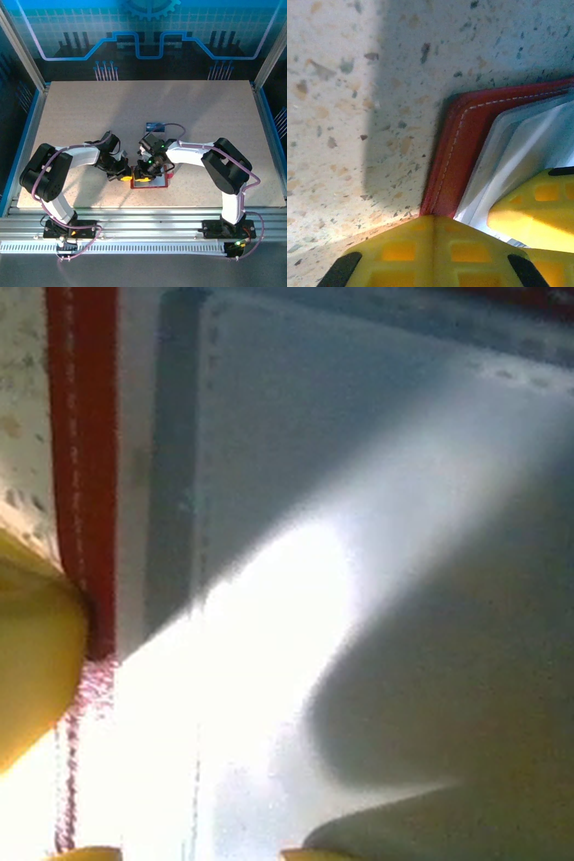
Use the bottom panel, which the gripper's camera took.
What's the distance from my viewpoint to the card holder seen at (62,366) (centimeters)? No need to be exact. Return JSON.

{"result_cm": 8}

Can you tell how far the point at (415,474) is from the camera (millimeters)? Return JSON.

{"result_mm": 63}

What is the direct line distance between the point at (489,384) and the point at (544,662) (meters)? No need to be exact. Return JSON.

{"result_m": 0.02}

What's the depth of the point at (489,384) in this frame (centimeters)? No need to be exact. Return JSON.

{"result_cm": 6}

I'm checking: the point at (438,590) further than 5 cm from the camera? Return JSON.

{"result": true}

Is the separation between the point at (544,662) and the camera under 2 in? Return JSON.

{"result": false}

